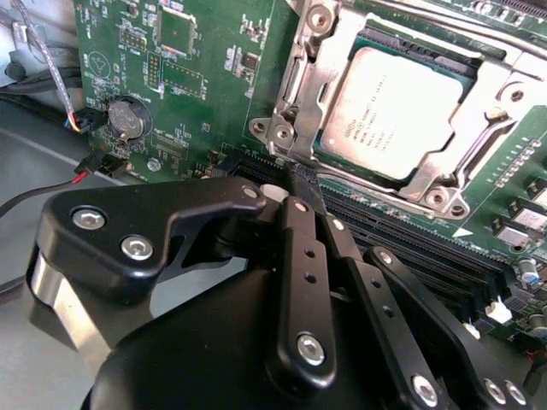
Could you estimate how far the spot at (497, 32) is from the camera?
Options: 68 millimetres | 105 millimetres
105 millimetres
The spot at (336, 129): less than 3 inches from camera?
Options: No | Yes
No
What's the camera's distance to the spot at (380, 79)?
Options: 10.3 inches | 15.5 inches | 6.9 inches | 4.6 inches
4.6 inches
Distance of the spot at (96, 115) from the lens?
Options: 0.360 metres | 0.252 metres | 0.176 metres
0.176 metres
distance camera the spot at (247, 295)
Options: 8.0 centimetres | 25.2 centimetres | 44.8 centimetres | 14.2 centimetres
8.0 centimetres
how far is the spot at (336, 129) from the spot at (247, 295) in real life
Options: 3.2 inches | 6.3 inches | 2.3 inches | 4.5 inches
3.2 inches
